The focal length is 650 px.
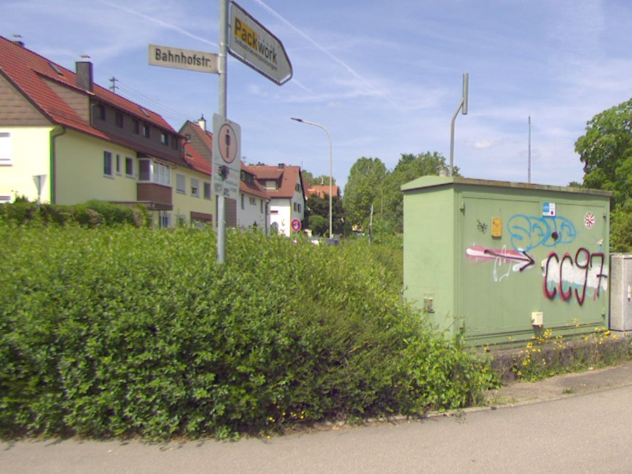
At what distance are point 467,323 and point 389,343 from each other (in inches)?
68.8

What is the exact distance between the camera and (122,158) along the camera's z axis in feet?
125

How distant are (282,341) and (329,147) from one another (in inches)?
1286

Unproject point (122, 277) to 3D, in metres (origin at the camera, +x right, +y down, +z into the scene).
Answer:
(-1.39, 0.29, 4.99)

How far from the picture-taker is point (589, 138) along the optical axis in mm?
62903

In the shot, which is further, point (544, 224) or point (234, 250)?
point (544, 224)

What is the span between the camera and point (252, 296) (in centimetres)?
499

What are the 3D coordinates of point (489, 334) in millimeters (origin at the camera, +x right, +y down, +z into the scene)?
(1905, 1024, 6872)

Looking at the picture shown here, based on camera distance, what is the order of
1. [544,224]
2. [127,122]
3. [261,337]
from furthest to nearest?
[127,122], [544,224], [261,337]

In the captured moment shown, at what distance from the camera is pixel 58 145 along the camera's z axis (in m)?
31.8

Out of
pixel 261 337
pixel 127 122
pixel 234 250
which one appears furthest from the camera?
pixel 127 122

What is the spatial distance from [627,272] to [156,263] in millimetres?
6060

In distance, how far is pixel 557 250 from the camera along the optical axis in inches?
291

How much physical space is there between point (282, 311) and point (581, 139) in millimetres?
67230

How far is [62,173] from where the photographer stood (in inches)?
1267

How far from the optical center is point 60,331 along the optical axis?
184 inches

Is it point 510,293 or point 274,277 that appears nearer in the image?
point 274,277

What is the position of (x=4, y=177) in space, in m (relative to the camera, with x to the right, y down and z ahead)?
(-13.69, -2.53, 31.33)

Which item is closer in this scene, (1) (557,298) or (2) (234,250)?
(2) (234,250)

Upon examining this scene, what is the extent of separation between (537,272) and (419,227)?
4.84ft

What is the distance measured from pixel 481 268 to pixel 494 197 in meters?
0.78

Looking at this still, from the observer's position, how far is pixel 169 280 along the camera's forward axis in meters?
4.99

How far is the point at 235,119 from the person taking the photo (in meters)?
5.36
